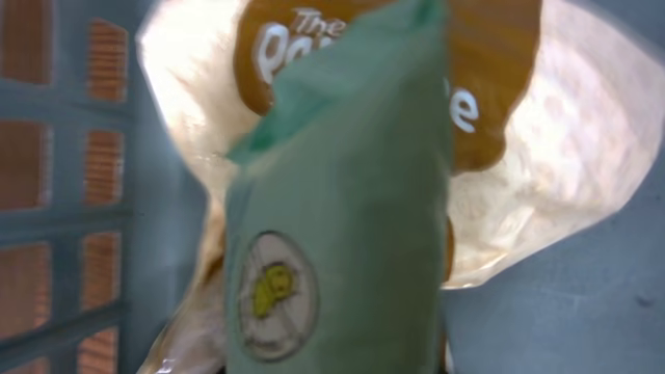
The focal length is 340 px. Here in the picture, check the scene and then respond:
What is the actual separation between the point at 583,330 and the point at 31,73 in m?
0.182

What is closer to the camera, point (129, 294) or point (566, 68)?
point (566, 68)

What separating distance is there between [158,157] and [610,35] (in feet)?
0.492

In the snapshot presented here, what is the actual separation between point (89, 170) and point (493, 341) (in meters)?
0.145

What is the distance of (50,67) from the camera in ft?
0.332

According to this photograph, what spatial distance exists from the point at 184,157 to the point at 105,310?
0.061 m

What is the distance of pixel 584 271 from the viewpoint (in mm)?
100

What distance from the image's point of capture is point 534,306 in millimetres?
104

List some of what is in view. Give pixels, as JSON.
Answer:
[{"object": "cream-and-brown bag", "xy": [540, 156]}, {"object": "green soft pouch", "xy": [343, 208]}]

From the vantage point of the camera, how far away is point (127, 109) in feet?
0.400

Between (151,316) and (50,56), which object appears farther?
(151,316)

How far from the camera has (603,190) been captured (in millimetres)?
94

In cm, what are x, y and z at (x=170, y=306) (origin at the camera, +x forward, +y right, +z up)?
(13.0, -6.3, -4.6)

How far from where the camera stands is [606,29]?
92 mm

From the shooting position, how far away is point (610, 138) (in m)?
0.093

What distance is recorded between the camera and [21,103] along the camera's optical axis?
9.5 centimetres

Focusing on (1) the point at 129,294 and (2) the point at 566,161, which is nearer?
(2) the point at 566,161

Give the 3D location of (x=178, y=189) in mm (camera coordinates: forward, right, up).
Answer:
(128, -59, -1)
